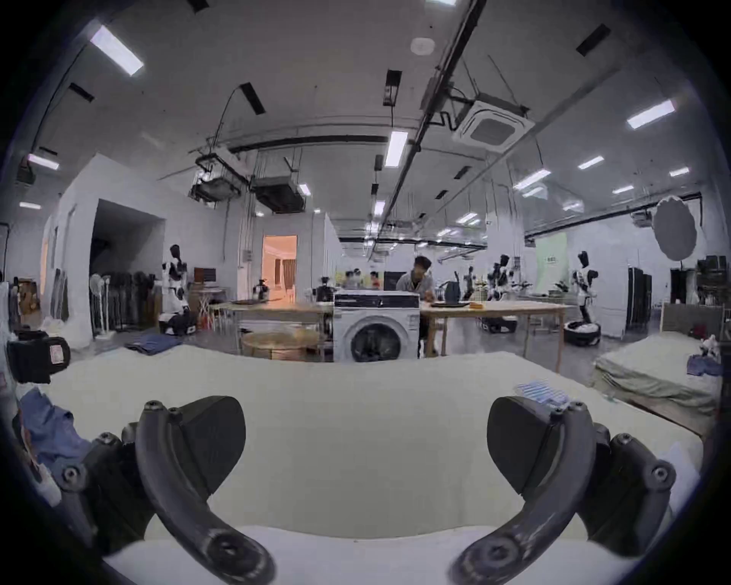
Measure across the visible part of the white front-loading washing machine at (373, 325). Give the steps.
Actual size ≈ 57.8 cm
Opposite edges: (333, 325), (418, 326)
Size in the image = sqrt((418 - 333)^2 + (326 - 325)^2) = 85 px
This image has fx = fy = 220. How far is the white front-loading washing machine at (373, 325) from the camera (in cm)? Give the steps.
Depth = focal length * actual size / size in the image = 220 * 57.8 / 85 = 149.6 cm
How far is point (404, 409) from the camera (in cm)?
53.3
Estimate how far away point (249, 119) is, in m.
3.289
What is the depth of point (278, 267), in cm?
618.0
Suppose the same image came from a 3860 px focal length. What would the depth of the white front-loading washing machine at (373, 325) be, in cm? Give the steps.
Depth = focal length * actual size / size in the image = 3860 * 57.8 / 85 = 2624.8 cm
